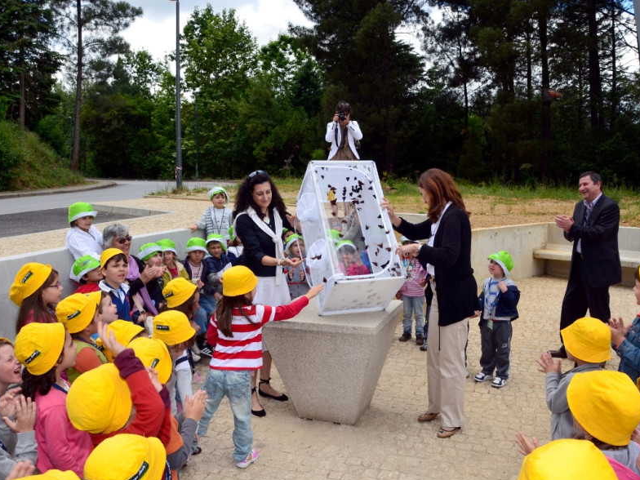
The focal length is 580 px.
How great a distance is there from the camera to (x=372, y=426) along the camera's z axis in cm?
477

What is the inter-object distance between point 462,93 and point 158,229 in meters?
26.6

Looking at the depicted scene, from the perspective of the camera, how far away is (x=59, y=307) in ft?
11.7

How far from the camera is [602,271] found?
5923 mm

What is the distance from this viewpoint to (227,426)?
4791mm

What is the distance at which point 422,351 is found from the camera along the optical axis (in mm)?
6823

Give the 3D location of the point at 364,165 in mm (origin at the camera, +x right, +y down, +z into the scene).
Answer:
(386, -649, 5062)

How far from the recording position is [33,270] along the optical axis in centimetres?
411

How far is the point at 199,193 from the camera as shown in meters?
18.5

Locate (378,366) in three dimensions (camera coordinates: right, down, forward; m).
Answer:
(0.49, 1.07, 4.90)

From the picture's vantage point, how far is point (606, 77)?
28330 mm

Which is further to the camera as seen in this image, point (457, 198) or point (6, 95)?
point (6, 95)

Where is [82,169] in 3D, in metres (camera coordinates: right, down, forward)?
(-21.12, -6.29, 51.83)

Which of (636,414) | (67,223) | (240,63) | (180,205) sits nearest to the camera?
(636,414)

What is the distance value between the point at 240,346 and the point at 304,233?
4.12ft

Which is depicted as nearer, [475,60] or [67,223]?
[67,223]

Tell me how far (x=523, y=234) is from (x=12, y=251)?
8.79m

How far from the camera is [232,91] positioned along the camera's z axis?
152ft

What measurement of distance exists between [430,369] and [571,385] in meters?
2.18

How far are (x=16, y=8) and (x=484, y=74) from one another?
24.4 m

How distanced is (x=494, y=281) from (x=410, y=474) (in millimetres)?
2551

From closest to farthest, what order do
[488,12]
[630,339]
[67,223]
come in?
[630,339] < [67,223] < [488,12]

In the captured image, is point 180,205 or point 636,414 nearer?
point 636,414
